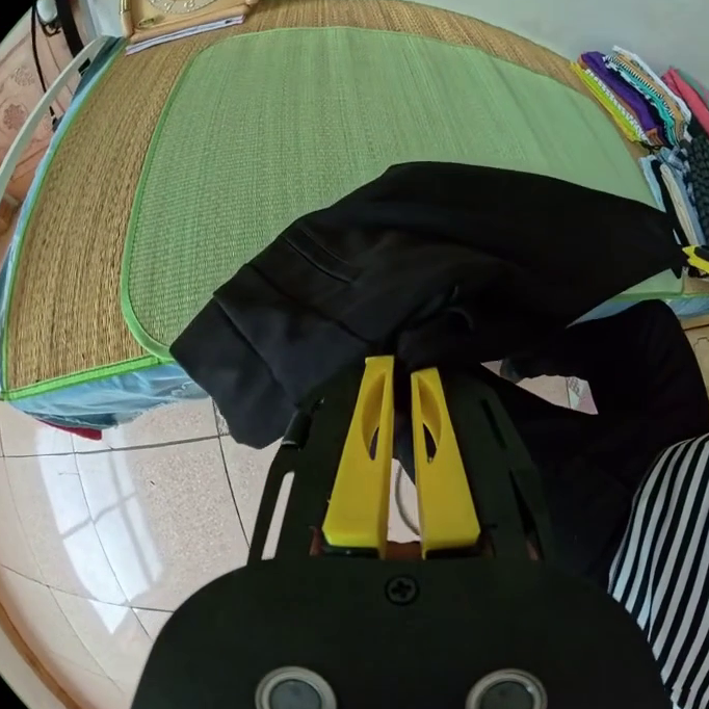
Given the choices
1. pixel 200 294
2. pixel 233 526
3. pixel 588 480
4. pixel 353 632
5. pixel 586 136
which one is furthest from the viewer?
pixel 233 526

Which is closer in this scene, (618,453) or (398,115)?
(618,453)

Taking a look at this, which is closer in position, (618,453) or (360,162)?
(618,453)

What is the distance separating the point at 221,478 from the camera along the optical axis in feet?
2.61

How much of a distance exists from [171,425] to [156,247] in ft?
2.19

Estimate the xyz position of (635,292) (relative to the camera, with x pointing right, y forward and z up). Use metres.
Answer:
(0.531, 0.384, 0.132)

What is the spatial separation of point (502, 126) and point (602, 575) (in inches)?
27.92

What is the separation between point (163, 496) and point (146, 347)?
75.7 cm

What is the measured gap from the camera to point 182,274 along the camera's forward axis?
12.11 inches

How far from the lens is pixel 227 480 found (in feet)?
2.62

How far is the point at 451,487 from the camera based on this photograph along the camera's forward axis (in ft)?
0.22

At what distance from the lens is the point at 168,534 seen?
745 mm

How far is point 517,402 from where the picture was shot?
294 millimetres

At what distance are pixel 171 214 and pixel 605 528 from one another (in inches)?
24.08

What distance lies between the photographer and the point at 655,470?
19.2 centimetres

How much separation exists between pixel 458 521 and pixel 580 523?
0.26 m

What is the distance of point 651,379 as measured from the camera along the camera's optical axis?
0.33 metres

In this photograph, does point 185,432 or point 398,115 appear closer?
point 398,115

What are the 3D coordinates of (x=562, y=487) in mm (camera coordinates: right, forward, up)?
(203, 221, -132)

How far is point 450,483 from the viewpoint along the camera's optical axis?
0.07m

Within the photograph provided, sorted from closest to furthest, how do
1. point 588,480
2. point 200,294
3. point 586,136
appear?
point 588,480 < point 200,294 < point 586,136

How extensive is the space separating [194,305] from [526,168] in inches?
21.91

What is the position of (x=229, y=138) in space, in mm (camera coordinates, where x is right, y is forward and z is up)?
(-194, 346, 311)
